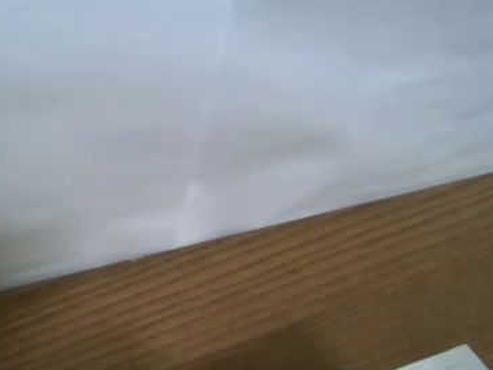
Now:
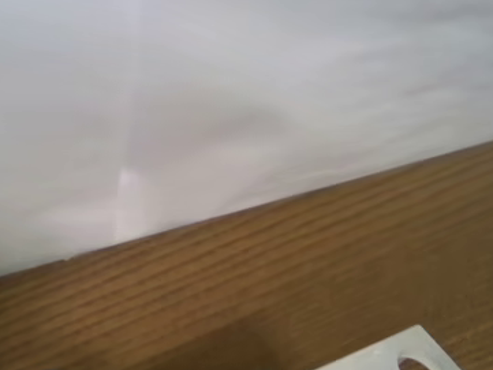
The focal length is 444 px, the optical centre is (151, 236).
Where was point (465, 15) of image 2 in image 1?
out of view
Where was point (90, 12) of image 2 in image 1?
[179, 48]
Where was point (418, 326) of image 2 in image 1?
[465, 346]
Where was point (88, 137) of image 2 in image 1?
[163, 153]
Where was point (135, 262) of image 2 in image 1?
[195, 266]
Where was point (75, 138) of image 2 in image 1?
[153, 154]
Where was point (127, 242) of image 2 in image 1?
[187, 246]
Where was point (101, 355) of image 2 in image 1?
[165, 349]
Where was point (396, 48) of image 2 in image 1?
[455, 73]
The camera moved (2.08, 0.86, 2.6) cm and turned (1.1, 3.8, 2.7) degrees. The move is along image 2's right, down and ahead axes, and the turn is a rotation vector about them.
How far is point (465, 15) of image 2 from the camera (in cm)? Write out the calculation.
In image 1: out of view, so can't triangulate
Depth by eye ≈ 29.4 cm
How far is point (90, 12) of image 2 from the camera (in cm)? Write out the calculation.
In image 1: (179, 48)
Lens distortion: small
With the camera's turn undone = (179, 48) rotated by (-1.1, -3.8, -2.7) degrees = (141, 58)
Disparity in x = 141 - 90 = 51 px
Pixels from centre = 141 - 151 = -10 px
Depth = (focal length · move right - pixels from centre · move ahead) / disparity = (444 · 2.08 - (-10) · 2.6) / 51 = (923.52 - (-26)) / 51 = 949.52 / 51 = 18.6 cm
